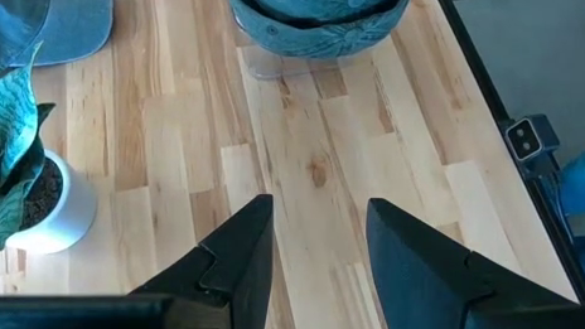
- Which is the more faraway one, pixel x=167, y=73 or pixel x=391, y=275?
= pixel x=167, y=73
- Estimate the distance that separates pixel x=315, y=240 and pixel x=573, y=199. I need it in millimeters. Just the number.
= 932
- What's the additional depth of pixel x=376, y=87 compared with pixel x=388, y=226 in millimeters? Just the number.
= 458
- Depth-wise, which is further back, pixel x=573, y=199 or pixel x=431, y=53?
= pixel x=573, y=199
